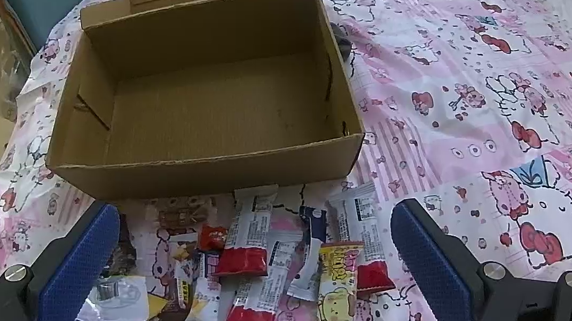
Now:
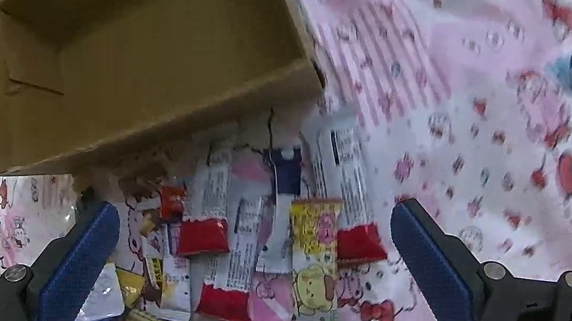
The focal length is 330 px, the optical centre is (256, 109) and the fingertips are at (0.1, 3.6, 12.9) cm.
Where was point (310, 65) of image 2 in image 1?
[361, 138]
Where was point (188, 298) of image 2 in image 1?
[216, 316]
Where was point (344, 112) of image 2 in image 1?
[365, 188]
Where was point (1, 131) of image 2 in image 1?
[59, 135]
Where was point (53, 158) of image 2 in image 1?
[110, 166]
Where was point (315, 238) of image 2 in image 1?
[342, 267]
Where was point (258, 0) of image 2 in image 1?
[304, 101]
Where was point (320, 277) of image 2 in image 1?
[345, 297]
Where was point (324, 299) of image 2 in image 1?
[347, 315]
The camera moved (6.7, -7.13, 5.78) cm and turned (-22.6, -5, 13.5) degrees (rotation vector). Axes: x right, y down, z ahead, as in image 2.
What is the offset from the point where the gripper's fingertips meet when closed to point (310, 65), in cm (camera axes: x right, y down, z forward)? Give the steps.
Same point in image 1: (361, 138)
Lens distortion: small
With the camera's turn undone = (361, 138) rotated by (22.6, 5, -13.5) degrees = (389, -28)
Parallax in y = -28 - 65 = -93 px
Pixels from centre = -28 - 109 = -137 px
Depth = (focal length * move down - pixels from centre * move ahead) / parallax = (330 * (-7.13) - (-137) * 5.78) / (-93) = (-2352.9 - (-791.86)) / (-93) = -1561.04 / (-93) = 16.8 cm
Right of the camera = (x - centre x) * depth / focal length = (310 - 256) * 16.8 / 330 = 2.7 cm
Down from the camera = (y - centre y) * depth / focal length = (65 - 109) * 16.8 / 330 = -2.2 cm
Offset = (right, down, depth) - fingertips = (2.7, -2.2, 16.8) - (0.1, 3.6, 12.9) = (2.6, -5.8, 3.9) cm
Between the fingers? no
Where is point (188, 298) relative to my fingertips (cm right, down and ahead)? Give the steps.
Same point in image 1: (216, 316)
Lens distortion: noticeable, but triangulation still works here
With the camera's turn undone = (216, 316) rotated by (22.6, 5, -13.5) degrees = (277, 165)
Parallax in y = 165 - 298 = -133 px
Pixels from centre = 165 - 109 = 56 px
Depth = (focal length * move down - pixels from centre * move ahead) / parallax = (330 * (-7.13) - 56 * 5.78) / (-133) = (-2352.9 - 323.68) / (-133) = -2676.58 / (-133) = 20.1 cm
Right of the camera ≈ -4.7 cm
Down from the camera ≈ 13.3 cm
Offset = (right, down, depth) - fingertips = (-4.7, 13.3, 20.1) - (0.1, 3.6, 12.9) = (-4.8, 9.7, 7.2) cm
Between the fingers? no
